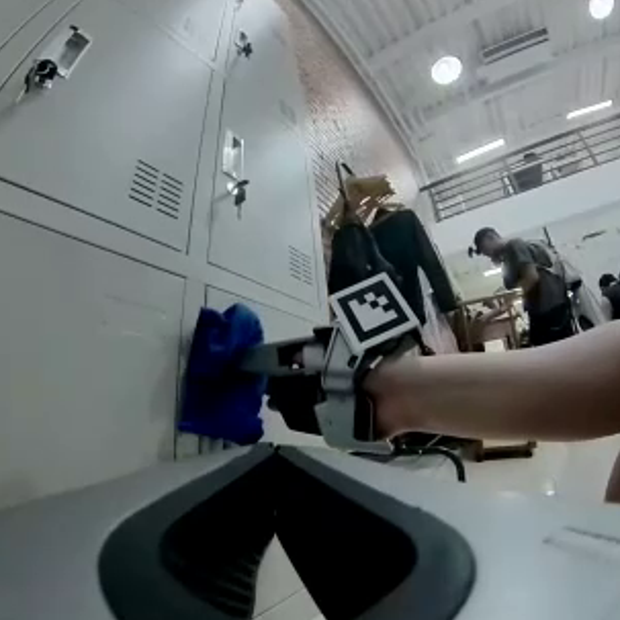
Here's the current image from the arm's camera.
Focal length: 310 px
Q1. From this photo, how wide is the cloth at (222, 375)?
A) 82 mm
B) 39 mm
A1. A

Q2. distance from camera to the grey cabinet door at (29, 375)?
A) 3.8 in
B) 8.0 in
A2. B

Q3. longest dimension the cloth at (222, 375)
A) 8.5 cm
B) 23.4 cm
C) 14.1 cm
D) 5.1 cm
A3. C

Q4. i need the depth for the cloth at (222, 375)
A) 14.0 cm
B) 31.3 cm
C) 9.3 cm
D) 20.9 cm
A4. B

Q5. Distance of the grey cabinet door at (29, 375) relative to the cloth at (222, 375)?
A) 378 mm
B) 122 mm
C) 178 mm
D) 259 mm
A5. C

